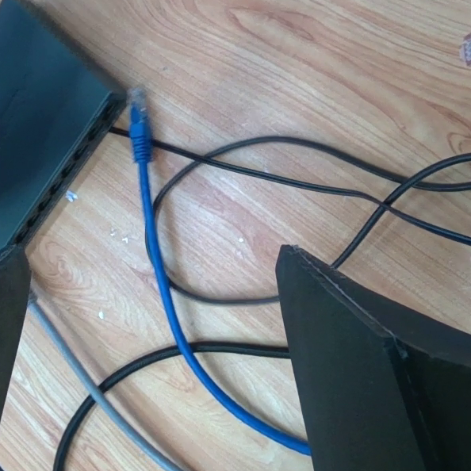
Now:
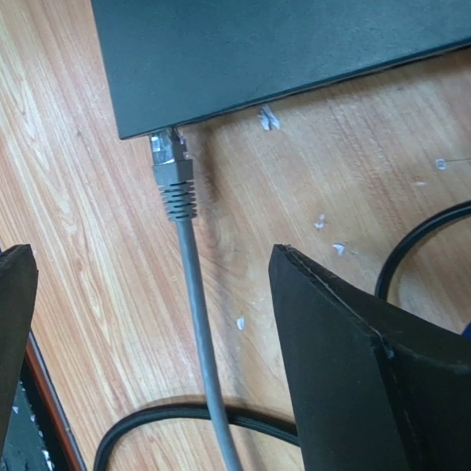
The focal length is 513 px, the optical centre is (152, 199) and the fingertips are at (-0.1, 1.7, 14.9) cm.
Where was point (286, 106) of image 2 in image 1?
[77, 185]
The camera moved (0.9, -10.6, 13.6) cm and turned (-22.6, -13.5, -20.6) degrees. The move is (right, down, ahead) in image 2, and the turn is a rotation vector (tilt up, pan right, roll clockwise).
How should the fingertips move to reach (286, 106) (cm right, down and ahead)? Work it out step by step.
In image 1: (77, 185)
Lens distortion: small
Corrected for the turn = (77, 185) rotated by (22.6, 13.5, 20.6) degrees = (246, -33)
Shift in y = -33 - 106 = -139 px
Pixels from centre = -33 - 199 = -232 px
Depth = (focal length · move down - pixels from centre · move ahead) / shift = (513 · (-10.6) - (-232) · 13.6) / (-139) = (-5437.8 - (-3155.2)) / (-139) = -2282.6 / (-139) = 16.4 cm
Right of the camera = (x - centre x) · depth / focal length = (286 - 152) · 16.4 / 513 = 4.3 cm
Down from the camera = (y - centre y) · depth / focal length = (106 - 199) · 16.4 / 513 = -3.0 cm
From the fingertips = (right, down, depth) - fingertips = (4.3, -3.0, 16.4) - (-0.1, 1.7, 14.9) = (4.4, -4.7, 1.5) cm
Is that point where the fingertips would close? no
